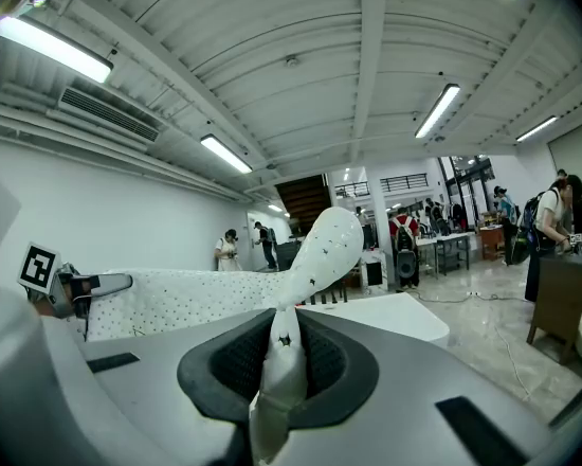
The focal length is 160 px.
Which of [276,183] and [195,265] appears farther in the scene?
[276,183]

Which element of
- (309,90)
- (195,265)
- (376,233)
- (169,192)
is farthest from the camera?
(376,233)

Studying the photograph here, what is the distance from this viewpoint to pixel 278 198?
5174mm

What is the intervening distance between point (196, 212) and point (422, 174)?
7.454m

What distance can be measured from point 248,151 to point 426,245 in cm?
385.6

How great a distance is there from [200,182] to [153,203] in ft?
2.943

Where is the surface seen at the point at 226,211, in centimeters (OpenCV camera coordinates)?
(-166.6, -56.1, 397.8)

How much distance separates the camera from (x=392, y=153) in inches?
118.30

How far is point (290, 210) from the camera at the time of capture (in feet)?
15.361

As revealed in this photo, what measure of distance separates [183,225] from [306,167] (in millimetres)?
2865

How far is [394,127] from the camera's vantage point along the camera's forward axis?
2.220 metres

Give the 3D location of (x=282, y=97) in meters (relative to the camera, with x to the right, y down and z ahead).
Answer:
(-0.102, -1.591, 1.547)

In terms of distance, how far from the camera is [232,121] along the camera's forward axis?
1645 mm

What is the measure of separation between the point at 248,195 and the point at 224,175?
3.194 feet

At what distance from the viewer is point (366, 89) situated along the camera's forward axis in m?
1.313

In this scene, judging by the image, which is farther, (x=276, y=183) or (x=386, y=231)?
(x=276, y=183)

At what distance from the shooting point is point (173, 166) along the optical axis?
1970mm

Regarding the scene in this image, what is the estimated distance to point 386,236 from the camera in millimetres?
2965

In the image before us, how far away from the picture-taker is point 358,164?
3184 millimetres

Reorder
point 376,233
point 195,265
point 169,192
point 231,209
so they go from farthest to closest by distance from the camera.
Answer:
point 231,209 → point 376,233 → point 195,265 → point 169,192

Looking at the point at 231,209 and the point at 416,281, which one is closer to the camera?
the point at 416,281

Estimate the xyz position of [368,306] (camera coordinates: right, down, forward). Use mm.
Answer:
(646, 614, 1199)

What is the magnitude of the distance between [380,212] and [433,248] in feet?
4.777
